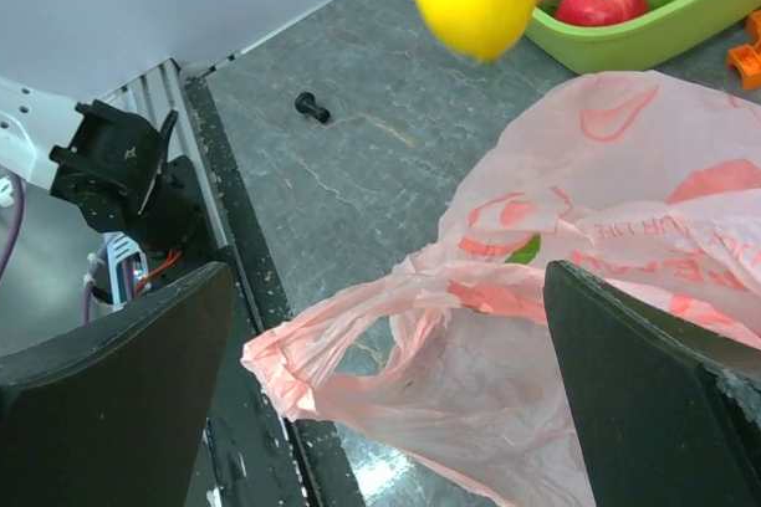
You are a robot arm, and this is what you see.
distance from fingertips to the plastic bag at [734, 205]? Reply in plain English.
The distance separating the plastic bag at [734, 205] from the fingertips is 15.1 cm.
